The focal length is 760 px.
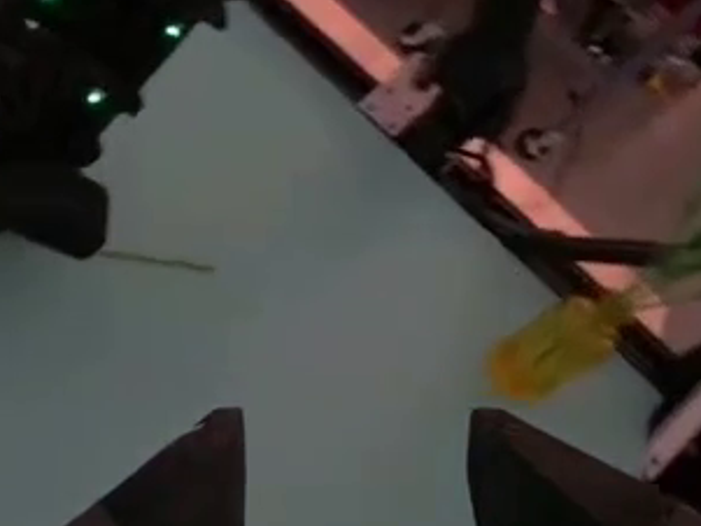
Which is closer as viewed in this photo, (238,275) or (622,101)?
(238,275)

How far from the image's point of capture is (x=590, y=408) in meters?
0.757

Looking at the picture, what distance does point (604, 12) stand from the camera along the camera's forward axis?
13.409 feet

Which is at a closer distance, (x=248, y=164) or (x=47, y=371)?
(x=47, y=371)

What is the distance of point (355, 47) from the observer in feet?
2.921

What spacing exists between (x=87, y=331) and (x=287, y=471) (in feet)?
0.556

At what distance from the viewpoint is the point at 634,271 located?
2.793ft

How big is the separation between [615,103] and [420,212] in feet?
11.132

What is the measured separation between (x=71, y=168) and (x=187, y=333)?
151 mm

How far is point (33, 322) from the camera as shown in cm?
48.0

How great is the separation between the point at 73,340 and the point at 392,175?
16.01 inches

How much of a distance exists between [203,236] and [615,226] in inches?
108.98

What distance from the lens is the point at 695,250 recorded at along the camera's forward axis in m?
0.539

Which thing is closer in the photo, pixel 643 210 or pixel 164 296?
pixel 164 296

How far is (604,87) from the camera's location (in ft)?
12.851

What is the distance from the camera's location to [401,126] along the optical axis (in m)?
0.827

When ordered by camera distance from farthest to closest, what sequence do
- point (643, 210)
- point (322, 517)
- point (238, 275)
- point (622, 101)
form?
1. point (622, 101)
2. point (643, 210)
3. point (238, 275)
4. point (322, 517)

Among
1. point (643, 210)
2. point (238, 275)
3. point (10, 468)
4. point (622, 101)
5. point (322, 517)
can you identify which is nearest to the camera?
point (10, 468)

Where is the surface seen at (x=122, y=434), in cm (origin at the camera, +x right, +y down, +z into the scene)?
(-14.7, 11.0, 46.9)

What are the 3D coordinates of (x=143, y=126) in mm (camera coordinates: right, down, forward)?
(-177, -115, 636)

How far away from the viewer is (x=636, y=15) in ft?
13.375

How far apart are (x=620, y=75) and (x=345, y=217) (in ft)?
12.271

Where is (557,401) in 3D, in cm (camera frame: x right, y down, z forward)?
(19.8, 13.4, 73.4)
